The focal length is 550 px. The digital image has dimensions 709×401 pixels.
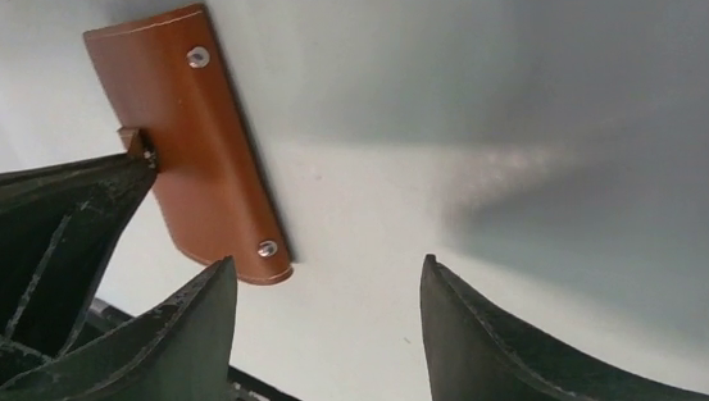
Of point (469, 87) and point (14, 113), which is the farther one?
point (14, 113)

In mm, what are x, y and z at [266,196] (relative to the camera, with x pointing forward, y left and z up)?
(204, 33, 1)

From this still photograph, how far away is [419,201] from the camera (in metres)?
0.157

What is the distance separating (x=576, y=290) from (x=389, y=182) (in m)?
0.057

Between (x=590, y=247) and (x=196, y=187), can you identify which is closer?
(x=590, y=247)

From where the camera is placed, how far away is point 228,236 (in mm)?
210

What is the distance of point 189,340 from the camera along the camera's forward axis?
0.318 feet

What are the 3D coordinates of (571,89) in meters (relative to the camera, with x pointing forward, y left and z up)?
(0.113, -0.043, 0.022)

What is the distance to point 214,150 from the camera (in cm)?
19.1

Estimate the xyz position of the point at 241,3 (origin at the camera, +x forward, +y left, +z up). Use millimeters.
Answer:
(166, 34, 60)

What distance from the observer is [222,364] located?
0.125 m

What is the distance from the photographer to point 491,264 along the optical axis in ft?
0.493

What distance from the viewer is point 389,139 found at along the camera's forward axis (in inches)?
6.01

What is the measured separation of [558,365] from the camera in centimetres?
7.9

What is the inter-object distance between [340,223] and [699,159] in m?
0.109

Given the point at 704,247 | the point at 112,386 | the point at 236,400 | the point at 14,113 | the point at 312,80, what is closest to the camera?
the point at 112,386

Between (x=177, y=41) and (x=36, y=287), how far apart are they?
96 mm

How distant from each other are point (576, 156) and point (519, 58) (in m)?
0.024

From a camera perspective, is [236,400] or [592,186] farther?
[236,400]

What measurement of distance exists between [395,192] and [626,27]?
7.7cm

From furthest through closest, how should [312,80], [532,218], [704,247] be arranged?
[312,80] > [532,218] > [704,247]

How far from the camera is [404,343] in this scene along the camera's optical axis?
0.197 metres

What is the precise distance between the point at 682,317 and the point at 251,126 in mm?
140
